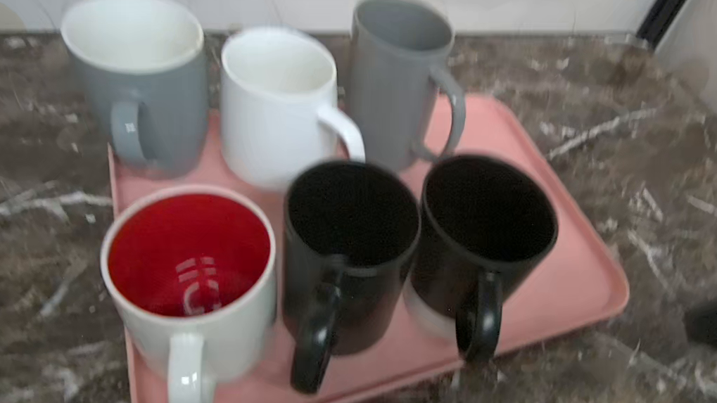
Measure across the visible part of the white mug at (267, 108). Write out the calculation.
Actual span ≈ 9.0 cm
Endpoints: (221, 125), (337, 84)
Span in pixels = sqrt((337 - 221)^2 + (125 - 84)^2) = 123 px
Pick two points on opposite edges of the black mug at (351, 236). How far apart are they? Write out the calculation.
Actual span ≈ 11.5 cm
Endpoints: (349, 354), (353, 162)
Span in pixels = sqrt((353 - 349)^2 + (354 - 162)^2) = 192 px
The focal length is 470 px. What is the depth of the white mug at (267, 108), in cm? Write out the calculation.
Distance = focal length * actual span / span in pixels = 470 * 9.0 / 123 = 34.4 cm
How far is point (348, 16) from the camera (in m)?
0.58
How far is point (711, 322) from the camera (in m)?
0.20
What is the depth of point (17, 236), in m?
0.32
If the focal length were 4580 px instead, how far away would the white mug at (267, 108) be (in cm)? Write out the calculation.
Distance = focal length * actual span / span in pixels = 4580 * 9.0 / 123 = 335.1 cm
